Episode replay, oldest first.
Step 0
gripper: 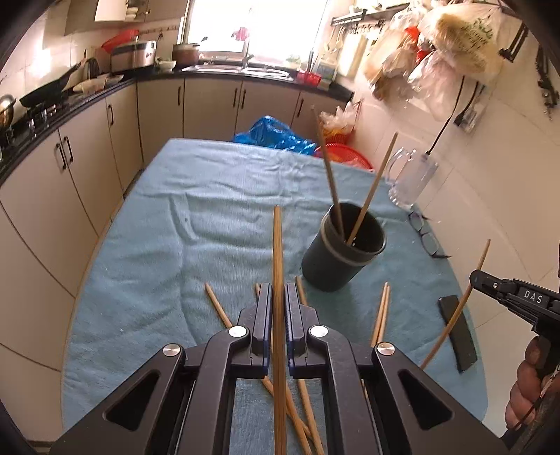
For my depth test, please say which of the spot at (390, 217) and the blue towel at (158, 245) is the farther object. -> the spot at (390, 217)
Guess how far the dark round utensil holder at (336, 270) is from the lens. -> 9.9 inches
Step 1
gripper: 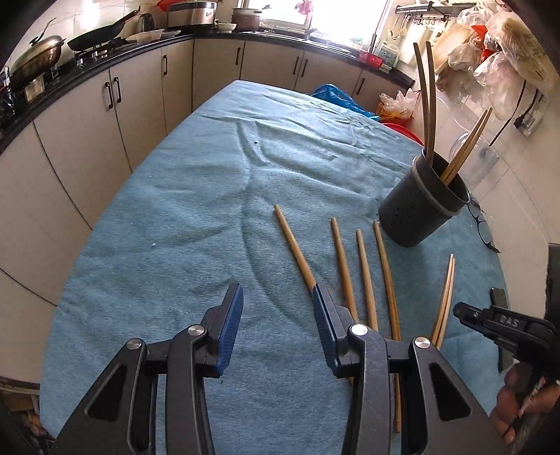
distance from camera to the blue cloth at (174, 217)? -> 7.5 inches
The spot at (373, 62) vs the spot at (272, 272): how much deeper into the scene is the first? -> 30.4 inches
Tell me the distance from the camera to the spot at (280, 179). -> 9.8 inches
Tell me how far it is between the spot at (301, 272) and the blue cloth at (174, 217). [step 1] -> 5.1 inches
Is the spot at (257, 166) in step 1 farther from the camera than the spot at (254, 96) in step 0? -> nope
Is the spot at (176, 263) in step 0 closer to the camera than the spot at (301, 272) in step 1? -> nope
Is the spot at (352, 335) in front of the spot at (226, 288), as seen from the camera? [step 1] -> yep
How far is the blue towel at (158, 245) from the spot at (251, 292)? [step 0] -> 5.9 inches
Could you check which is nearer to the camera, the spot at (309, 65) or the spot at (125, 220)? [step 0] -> the spot at (125, 220)
